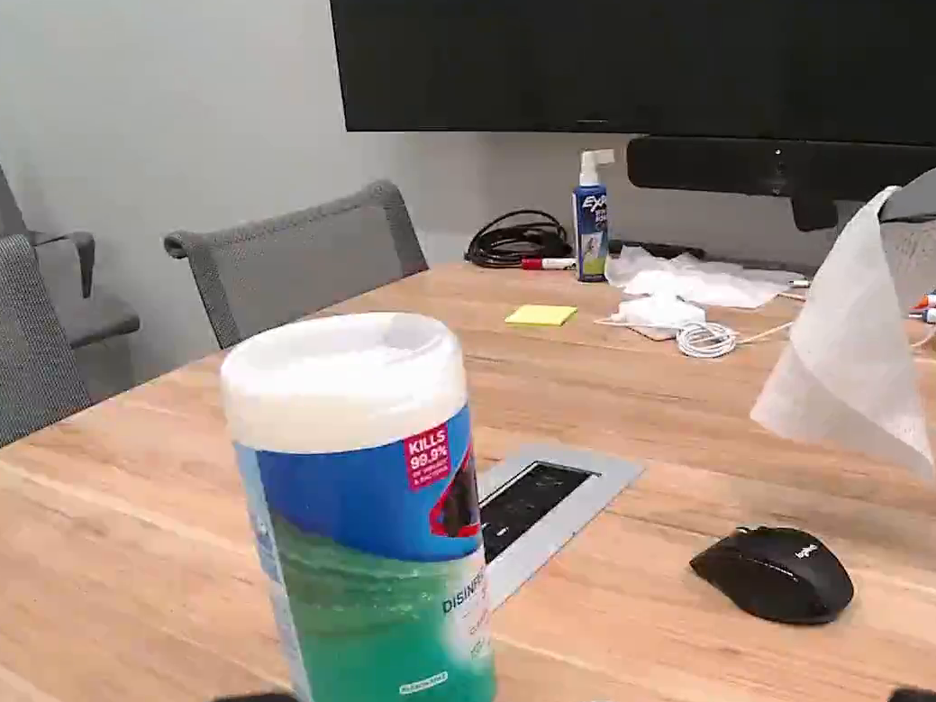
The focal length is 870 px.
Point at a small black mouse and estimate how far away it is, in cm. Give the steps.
Pixel: (778, 575)
Opposite edges: (729, 534), (833, 617)
Size in the image = √((833 - 729)² + (617 - 534)²) = 133 px
Real size ≈ 8.2 cm
Distance from the camera = focal length · real size / size in the image = 870 · 8.2 / 133 = 53.6 cm
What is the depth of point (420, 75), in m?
1.424
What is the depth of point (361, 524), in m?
0.367
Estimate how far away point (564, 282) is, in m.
1.325
